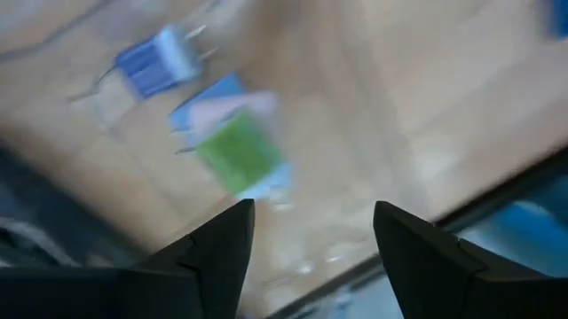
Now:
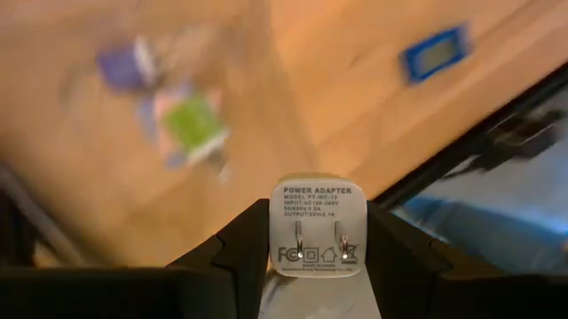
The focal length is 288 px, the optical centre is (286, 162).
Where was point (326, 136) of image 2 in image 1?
[419, 124]
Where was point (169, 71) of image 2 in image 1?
[211, 56]
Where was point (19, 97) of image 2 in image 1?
[52, 107]
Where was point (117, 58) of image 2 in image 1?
[140, 55]
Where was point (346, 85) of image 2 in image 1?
[454, 50]
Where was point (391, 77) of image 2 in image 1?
[529, 29]
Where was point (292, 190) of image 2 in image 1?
moved
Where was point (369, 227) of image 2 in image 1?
on the gripper
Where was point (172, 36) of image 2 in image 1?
[209, 9]
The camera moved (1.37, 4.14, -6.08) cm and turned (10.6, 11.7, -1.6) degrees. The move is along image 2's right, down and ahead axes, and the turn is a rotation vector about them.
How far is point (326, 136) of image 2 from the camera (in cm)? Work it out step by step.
Same point in image 1: (419, 124)
Lens distortion: small
Corrected for the turn = (419, 124) rotated by (-10.6, -11.7, 1.6) degrees = (352, 181)
Parallax in y = 181 - 136 = 45 px
Pixels from centre = 181 - 162 = 19 px
Depth = (focal length × move down - pixels from centre × move ahead) / parallax = (288 × 4.14 - 19 × (-6.08)) / 45 = (1192.32 - (-115.52)) / 45 = 1307.84 / 45 = 29.1 cm
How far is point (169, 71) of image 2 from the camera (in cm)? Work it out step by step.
Same point in image 1: (211, 56)
Lens distortion: small
Corrected for the turn = (211, 56) rotated by (-10.6, -11.7, 1.6) degrees = (152, 105)
Parallax in y = 105 - 71 = 34 px
Pixels from centre = 105 - 162 = -57 px
Depth = (focal length × move down - pixels from centre × move ahead) / parallax = (288 × 4.14 - (-57) × (-6.08)) / 34 = (1192.32 - 346.56) / 34 = 845.76 / 34 = 24.9 cm
